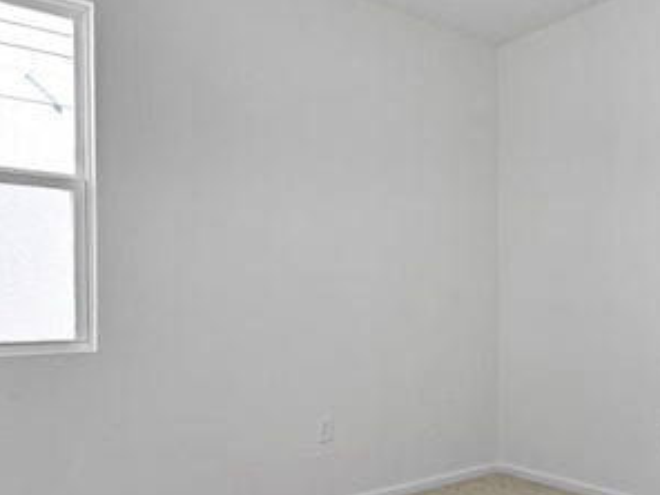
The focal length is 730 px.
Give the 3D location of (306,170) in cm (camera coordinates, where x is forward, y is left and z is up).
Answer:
(373, 9, 37)

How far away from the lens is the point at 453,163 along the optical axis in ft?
14.0

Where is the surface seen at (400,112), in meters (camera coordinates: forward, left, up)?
(4.07, -0.40, 0.73)

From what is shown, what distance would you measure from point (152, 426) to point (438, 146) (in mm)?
2142

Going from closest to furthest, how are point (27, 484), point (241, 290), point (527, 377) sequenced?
point (27, 484), point (241, 290), point (527, 377)

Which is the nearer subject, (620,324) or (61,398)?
(61,398)

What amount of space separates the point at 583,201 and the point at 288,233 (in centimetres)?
158

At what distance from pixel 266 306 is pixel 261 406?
47 centimetres

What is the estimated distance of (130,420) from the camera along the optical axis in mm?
3175

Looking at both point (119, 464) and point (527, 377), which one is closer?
point (119, 464)

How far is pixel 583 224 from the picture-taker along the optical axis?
12.6 ft

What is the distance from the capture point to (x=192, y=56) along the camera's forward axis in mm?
3447

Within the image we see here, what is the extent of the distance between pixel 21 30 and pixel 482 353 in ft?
9.09

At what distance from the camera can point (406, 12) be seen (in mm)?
4123

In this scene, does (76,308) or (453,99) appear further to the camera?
(453,99)

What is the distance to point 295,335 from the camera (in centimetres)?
364

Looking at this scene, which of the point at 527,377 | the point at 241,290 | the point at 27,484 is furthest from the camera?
the point at 527,377

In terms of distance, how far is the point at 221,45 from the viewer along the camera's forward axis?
353cm

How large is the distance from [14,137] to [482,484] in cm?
283

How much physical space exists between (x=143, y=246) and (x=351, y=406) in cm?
130

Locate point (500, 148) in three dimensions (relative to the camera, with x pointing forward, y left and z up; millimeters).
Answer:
(4459, -1057, 612)

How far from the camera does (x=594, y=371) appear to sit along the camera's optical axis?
3.73 m

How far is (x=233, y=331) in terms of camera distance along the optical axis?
3463 millimetres
